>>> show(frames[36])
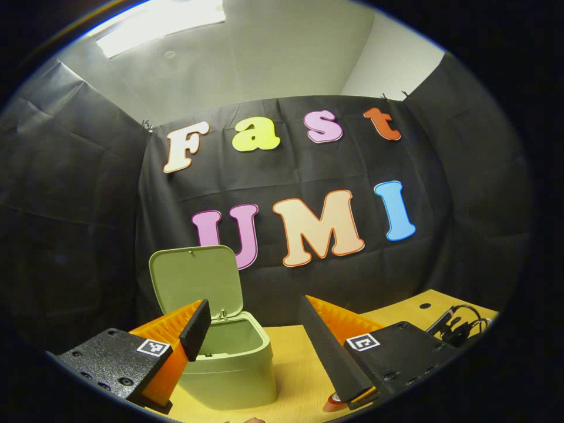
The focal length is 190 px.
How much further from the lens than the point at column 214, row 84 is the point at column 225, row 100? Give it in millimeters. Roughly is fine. 288 mm.
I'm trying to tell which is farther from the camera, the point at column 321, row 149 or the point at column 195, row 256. The point at column 321, row 149.
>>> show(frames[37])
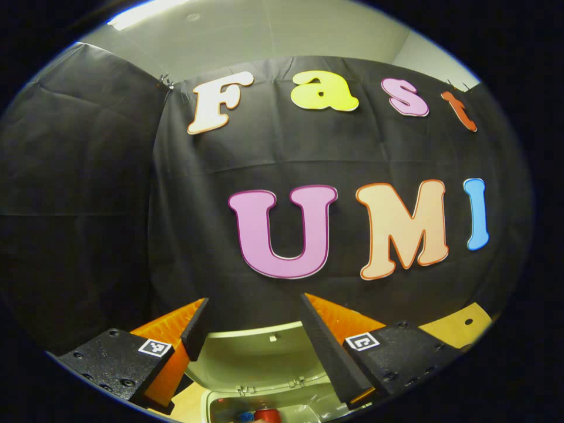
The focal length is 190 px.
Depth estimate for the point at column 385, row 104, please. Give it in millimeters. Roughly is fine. 471 mm.
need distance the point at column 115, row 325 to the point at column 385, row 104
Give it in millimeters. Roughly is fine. 1218 mm.
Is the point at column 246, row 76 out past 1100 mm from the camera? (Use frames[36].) Yes.
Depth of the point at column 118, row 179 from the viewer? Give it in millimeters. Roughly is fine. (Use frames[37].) 408 mm.
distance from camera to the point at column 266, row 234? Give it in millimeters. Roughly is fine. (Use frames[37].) 512 mm.
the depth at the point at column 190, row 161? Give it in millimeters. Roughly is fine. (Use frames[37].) 556 mm.
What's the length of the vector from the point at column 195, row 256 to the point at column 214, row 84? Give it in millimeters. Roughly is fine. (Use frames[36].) 2135 mm.
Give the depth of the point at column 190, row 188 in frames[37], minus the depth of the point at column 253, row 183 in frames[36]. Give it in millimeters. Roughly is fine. -209 mm.
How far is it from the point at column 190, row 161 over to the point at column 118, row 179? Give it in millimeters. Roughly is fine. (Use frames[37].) 256 mm.
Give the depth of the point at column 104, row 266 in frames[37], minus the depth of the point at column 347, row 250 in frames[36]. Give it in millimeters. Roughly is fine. -356 mm.
